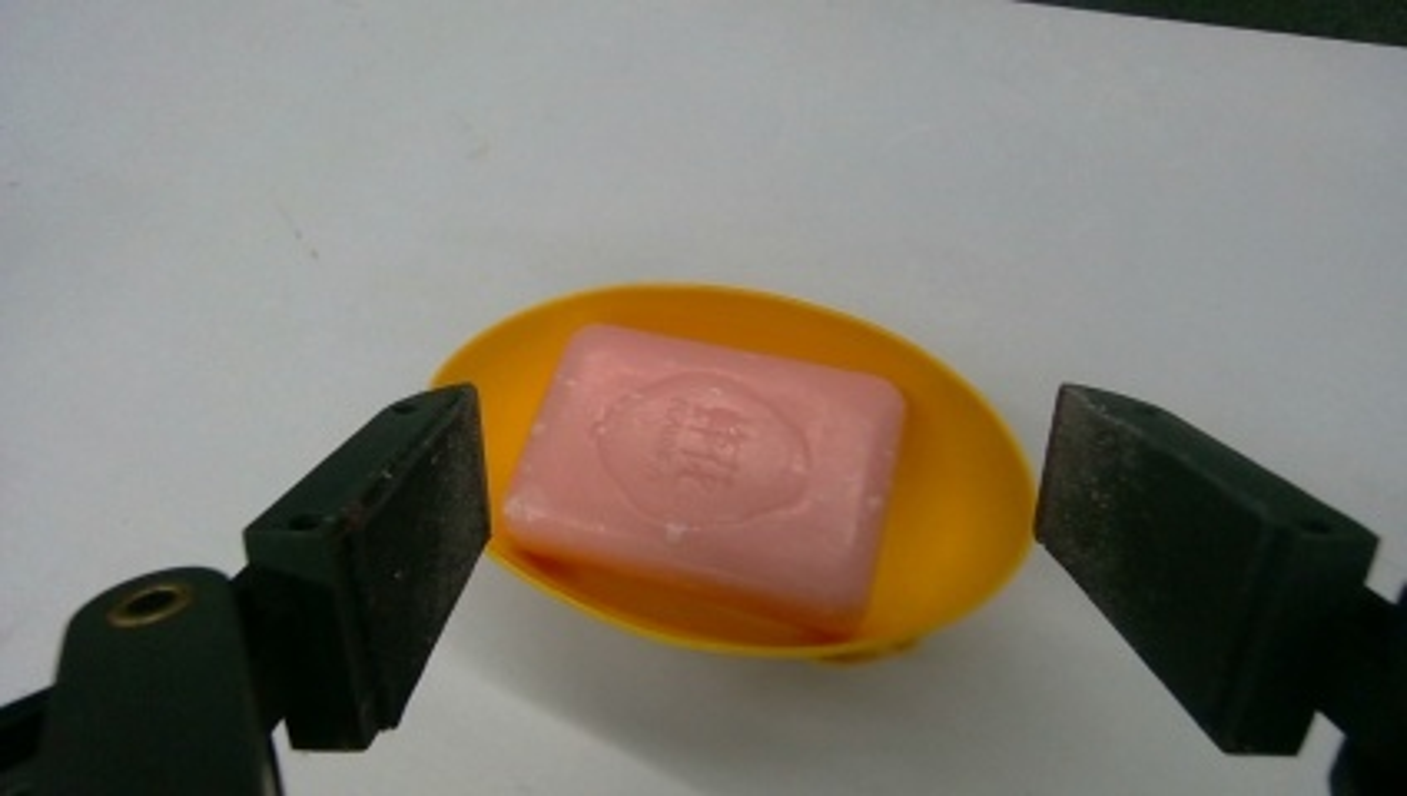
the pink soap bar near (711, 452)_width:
5.0cm.
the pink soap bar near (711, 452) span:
7.3cm.
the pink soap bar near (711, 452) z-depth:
14.6cm.
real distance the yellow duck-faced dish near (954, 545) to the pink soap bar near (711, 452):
5.2cm.
